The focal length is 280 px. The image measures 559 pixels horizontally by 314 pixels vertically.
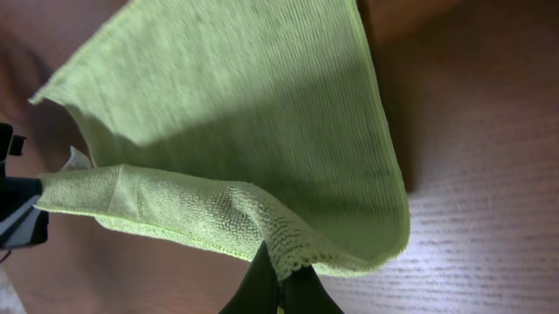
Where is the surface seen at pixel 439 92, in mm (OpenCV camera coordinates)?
(73, -28, 126)

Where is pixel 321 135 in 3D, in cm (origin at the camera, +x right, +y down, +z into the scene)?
(2.4, -1.1, 15.5)

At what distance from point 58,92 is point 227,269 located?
10.18 inches

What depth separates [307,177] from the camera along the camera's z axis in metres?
0.167

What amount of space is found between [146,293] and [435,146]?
357mm

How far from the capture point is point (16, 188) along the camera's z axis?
238mm

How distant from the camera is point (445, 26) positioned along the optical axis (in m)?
0.117

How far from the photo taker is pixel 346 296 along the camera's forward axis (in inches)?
7.35

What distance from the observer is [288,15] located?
148mm

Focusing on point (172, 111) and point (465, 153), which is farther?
point (172, 111)

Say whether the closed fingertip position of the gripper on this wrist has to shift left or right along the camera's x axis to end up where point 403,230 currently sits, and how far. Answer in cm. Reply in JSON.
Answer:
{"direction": "right", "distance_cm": 6.4}

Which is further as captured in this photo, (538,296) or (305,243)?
(538,296)

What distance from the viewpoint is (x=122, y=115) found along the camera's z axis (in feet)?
0.811

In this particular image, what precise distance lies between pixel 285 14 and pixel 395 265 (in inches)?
6.00

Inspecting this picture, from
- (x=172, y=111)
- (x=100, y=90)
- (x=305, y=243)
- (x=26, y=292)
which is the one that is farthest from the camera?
(x=26, y=292)

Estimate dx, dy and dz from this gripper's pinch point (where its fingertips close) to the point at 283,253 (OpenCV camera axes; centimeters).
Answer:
(0.2, -0.8, -1.8)

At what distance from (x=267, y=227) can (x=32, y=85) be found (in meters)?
0.387

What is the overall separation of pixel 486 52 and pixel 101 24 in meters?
0.267

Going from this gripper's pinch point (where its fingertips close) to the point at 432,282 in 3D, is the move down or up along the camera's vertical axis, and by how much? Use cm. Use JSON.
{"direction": "down", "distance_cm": 3.4}

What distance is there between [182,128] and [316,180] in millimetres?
112

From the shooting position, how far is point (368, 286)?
175 millimetres

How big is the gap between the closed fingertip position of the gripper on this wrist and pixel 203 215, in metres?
0.065

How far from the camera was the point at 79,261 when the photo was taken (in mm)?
431

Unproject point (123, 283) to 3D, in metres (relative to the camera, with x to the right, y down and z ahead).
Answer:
(-0.200, 0.167, 0.367)

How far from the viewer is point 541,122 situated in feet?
0.364

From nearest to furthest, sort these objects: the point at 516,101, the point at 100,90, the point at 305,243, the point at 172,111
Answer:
the point at 305,243, the point at 516,101, the point at 172,111, the point at 100,90
